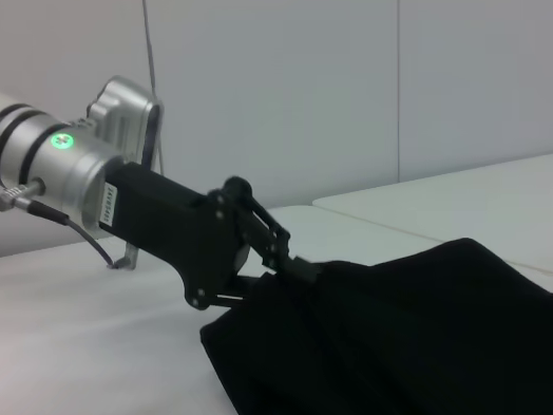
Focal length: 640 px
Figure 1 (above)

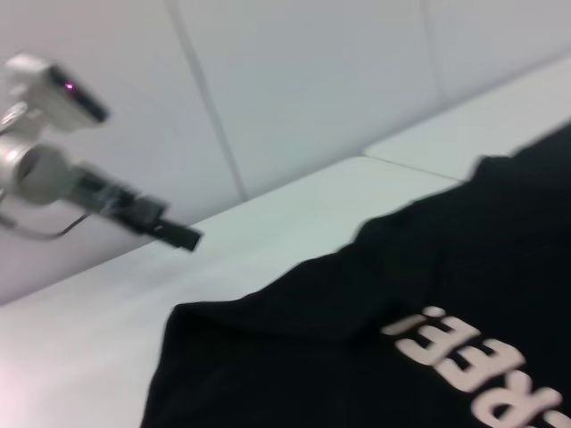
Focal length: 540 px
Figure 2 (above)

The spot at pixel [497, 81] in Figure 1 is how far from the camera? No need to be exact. 109 cm or so.
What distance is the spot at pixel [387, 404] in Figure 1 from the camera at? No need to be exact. About 36 cm from the camera.
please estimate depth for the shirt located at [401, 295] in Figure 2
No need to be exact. Looks like 47 cm.
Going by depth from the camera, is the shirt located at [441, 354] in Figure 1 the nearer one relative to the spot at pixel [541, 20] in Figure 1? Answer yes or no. yes
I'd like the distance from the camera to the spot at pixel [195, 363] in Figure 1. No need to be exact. Close to 44 cm.
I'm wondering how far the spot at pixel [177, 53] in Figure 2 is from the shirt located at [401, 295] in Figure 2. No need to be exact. 48 cm or so.
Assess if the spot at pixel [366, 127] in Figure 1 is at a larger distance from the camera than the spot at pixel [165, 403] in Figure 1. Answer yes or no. yes
